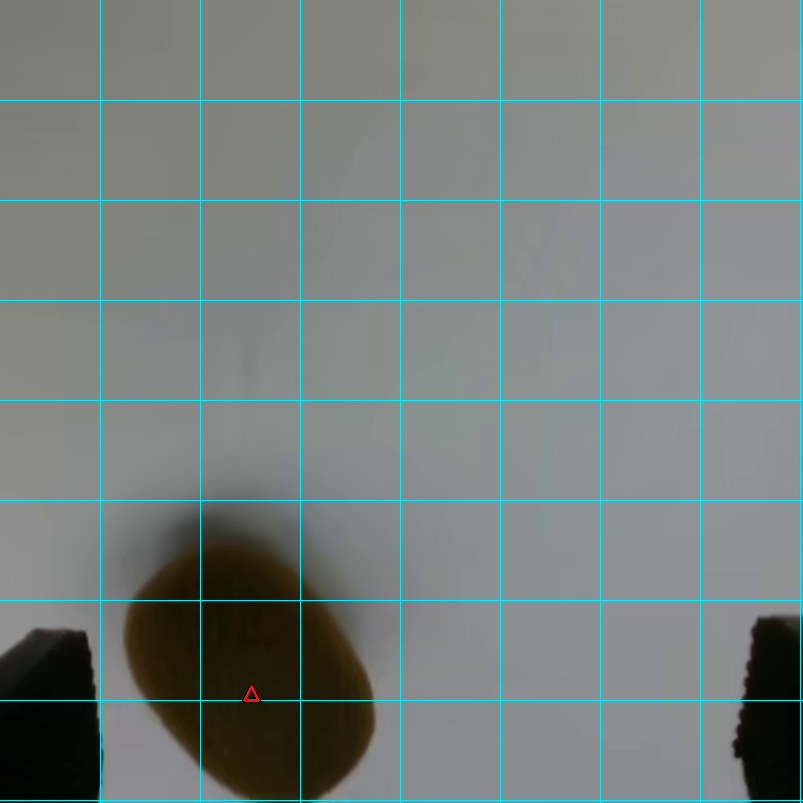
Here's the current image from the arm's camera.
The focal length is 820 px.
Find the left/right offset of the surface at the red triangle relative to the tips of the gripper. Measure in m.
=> left: 0.041 metres
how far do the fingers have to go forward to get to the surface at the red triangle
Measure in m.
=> 0.093 metres
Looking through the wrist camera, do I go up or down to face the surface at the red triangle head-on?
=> down
